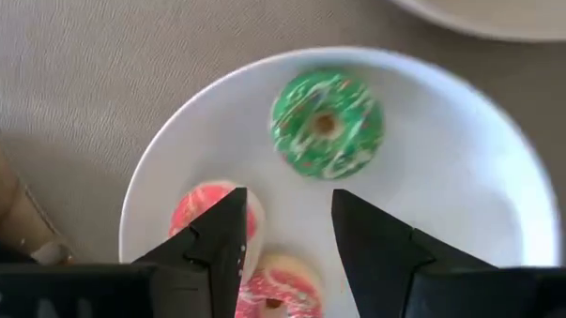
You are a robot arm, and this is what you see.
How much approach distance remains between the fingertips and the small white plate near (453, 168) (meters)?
About 0.037 meters.
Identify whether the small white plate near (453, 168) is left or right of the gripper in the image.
Going by the photo, right.
